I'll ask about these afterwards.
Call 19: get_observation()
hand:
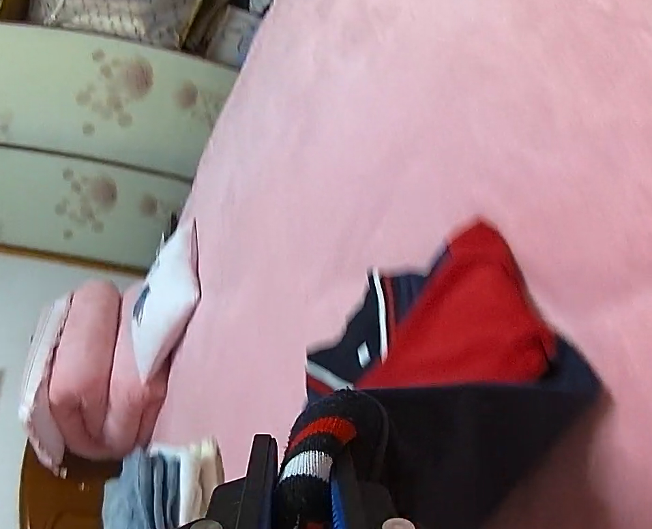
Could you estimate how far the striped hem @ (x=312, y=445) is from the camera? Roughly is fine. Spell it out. ten centimetres
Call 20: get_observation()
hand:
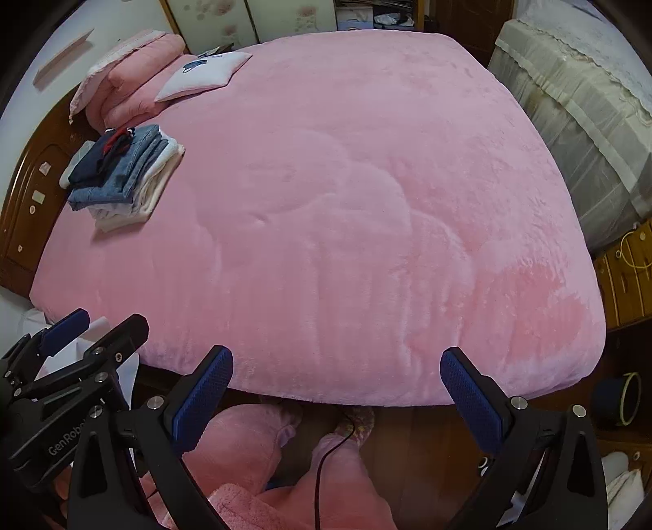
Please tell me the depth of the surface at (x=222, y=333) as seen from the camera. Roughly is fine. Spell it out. thirty-four centimetres
